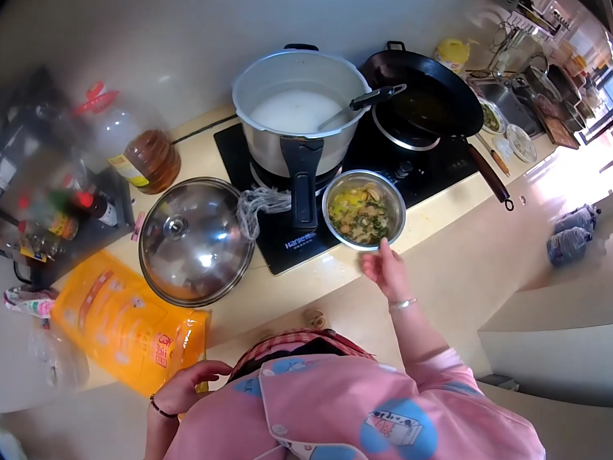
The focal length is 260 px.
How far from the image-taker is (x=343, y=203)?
609 mm

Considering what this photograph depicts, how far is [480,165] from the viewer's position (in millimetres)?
478

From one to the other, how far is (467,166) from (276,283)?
26.95 inches

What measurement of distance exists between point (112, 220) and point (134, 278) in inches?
6.36

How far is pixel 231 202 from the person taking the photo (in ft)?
1.929

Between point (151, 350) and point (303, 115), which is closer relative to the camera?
point (151, 350)

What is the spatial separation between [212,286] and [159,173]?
0.326 m

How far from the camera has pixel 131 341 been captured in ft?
1.379

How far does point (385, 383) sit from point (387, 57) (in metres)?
0.780

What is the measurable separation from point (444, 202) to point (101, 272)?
38.25 inches

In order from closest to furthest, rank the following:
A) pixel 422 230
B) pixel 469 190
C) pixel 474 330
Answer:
pixel 422 230 < pixel 469 190 < pixel 474 330

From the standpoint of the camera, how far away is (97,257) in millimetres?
530

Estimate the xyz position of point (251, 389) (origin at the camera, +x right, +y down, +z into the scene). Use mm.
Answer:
(-67, 184, 250)

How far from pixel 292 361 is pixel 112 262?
560 mm

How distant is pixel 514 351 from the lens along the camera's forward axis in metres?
1.037

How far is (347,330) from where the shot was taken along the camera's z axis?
4.291 feet

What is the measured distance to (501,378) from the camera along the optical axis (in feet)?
3.508

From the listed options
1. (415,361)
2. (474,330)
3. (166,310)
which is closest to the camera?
(415,361)

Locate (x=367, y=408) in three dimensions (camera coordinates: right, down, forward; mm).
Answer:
(54, 164, 187)

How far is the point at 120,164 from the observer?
437 mm

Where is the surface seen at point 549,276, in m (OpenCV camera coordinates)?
(2.204, 0.427, 1.491)

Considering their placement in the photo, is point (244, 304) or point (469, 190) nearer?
point (244, 304)

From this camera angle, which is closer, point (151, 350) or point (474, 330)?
point (151, 350)
